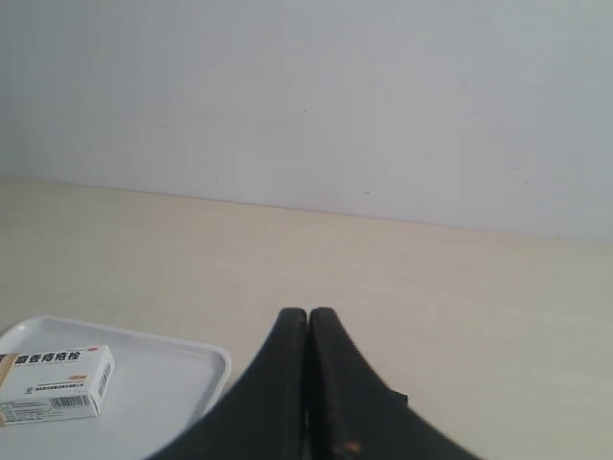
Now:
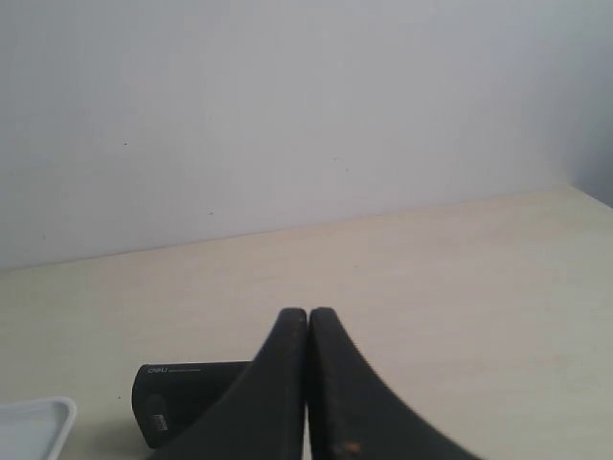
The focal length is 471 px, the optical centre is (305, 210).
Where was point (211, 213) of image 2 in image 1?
[369, 191]
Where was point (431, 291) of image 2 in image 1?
[591, 353]
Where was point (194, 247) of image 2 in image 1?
[345, 220]
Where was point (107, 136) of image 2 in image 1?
[292, 101]
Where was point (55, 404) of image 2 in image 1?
[213, 351]
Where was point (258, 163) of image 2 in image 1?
[430, 155]
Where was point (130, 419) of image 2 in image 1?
hidden
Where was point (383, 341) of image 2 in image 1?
[526, 396]
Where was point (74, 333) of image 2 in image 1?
[233, 280]
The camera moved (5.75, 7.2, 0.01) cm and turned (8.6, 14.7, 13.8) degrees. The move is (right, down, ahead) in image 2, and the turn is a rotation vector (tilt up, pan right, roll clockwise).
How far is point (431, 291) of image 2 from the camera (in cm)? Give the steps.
In image 1: (591, 353)
Lens distortion: small
Corrected for the turn = (591, 353) rotated by (-8.6, -14.7, -13.8) degrees = (485, 357)
Disparity in y = 357 - 291 = 66 px
Pixels from centre = 357 - 210 = 147 px
Depth = (focal length * move down - pixels from centre * move ahead) / disparity = (471 * 7.2 - 147 * 0.01) / 66 = (3391.2 - 1.47) / 66 = 3389.73 / 66 = 51.4 cm
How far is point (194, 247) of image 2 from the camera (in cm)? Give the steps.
In image 1: (345, 220)
Lens distortion: small
Corrected for the turn = (345, 220) rotated by (-8.6, -14.7, -13.8) degrees = (234, 296)
Disparity in y = 296 - 247 = 49 px
Pixels from centre = 296 - 210 = 86 px
Depth = (focal length * move down - pixels from centre * move ahead) / disparity = (471 * 7.2 - 86 * 0.01) / 49 = (3391.2 - 0.86) / 49 = 3390.34 / 49 = 69.2 cm
